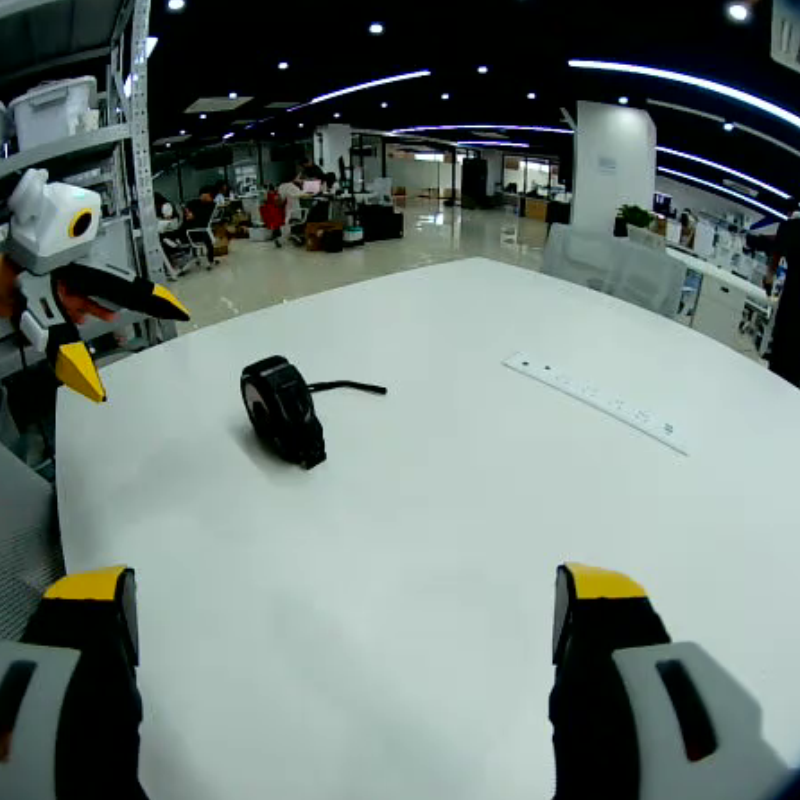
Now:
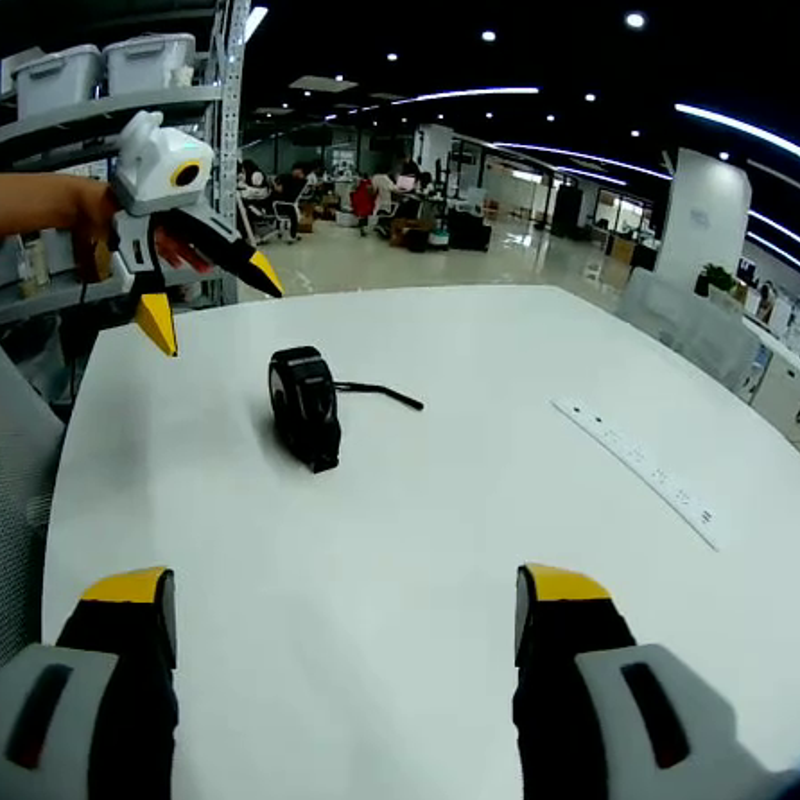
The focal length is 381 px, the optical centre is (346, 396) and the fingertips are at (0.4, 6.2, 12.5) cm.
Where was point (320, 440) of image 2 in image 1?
[304, 439]
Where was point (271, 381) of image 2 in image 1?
[246, 395]
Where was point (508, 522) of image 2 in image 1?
[491, 485]
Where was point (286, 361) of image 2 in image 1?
[258, 373]
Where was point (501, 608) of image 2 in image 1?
[501, 568]
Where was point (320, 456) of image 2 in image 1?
[309, 453]
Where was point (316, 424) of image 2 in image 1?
[298, 425]
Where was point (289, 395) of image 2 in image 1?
[269, 403]
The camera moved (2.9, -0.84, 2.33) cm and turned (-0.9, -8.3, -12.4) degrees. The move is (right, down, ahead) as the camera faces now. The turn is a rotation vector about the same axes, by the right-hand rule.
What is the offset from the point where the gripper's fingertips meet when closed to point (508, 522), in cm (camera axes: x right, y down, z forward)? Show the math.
In image 1: (491, 485)
Lens distortion: too large to triangulate
Depth by eye ≈ 29.5 cm
Right of the camera ≈ 13.9 cm
Down from the camera ≈ 10.9 cm
From the fingertips = (right, down, depth) - fingertips = (13.9, 10.9, 29.5) - (0.4, 6.2, 12.5) = (13.5, 4.7, 17.0) cm
Between the fingers? no
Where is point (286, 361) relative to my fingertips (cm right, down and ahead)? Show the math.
In image 1: (258, 373)
Lens distortion: small
Without the rotation = (258, 373) rotated by (0.9, 8.3, 12.4) degrees = (322, 355)
Shift in x = 322 - 286 = 36 px
Pixels from centre = 322 - 346 = -24 px
Depth = (focal length · move right - pixels from centre · move ahead) / shift = (381 · 2.9 - (-24) · 2.33) / 36 = (1104.9 - (-55.92)) / 36 = 1160.82 / 36 = 32.2 cm
Right of the camera = (x - centre x) · depth / focal length = (286 - 346) · 32.2 / 381 = -5.1 cm
Down from the camera = (y - centre y) · depth / focal length = (361 - 396) · 32.2 / 381 = -3.0 cm
From the fingertips = (right, down, depth) - fingertips = (-5.1, -3.0, 32.2) - (0.4, 6.2, 12.5) = (-5.5, -9.2, 19.7) cm
Between the fingers? no
